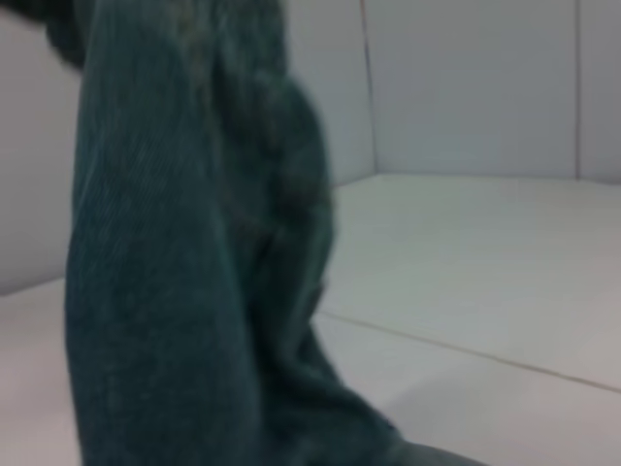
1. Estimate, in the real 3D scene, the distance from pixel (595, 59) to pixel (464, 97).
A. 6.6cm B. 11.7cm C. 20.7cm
C. 20.7cm
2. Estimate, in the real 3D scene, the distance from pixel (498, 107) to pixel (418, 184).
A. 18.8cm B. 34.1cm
A. 18.8cm
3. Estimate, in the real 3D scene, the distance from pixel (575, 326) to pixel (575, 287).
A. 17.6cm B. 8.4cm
B. 8.4cm
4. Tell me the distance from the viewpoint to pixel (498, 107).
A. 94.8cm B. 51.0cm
A. 94.8cm
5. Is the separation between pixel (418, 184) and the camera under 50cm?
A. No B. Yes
A. No
